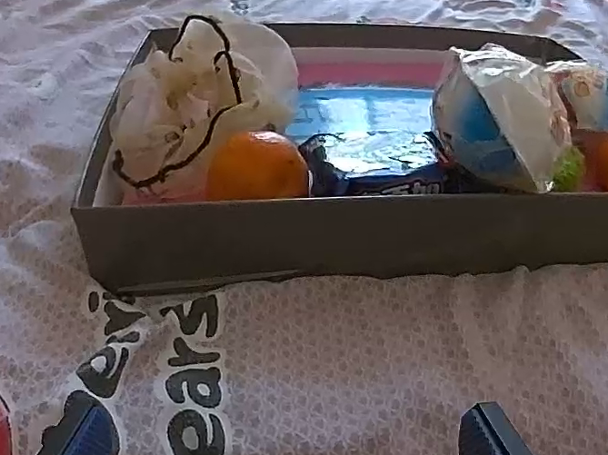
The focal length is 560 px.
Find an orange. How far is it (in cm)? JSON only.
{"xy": [255, 165], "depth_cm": 20.3}
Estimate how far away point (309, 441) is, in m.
0.148
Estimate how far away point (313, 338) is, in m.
0.180
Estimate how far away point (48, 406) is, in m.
0.141
